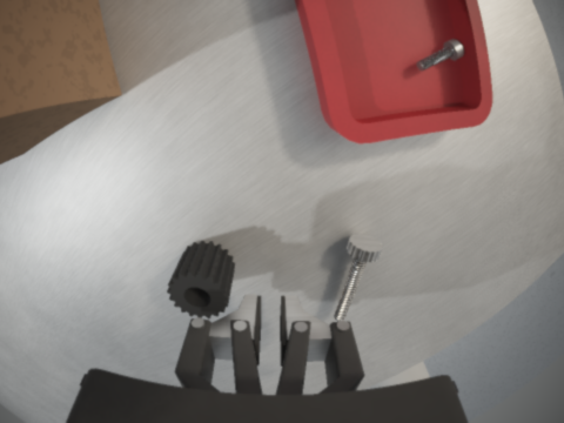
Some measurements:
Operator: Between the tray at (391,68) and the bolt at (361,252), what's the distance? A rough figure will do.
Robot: 7 cm
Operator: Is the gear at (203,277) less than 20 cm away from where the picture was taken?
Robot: yes
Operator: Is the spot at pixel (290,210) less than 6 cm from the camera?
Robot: no
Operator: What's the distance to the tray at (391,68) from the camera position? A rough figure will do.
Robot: 8 cm
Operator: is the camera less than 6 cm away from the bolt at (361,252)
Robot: no
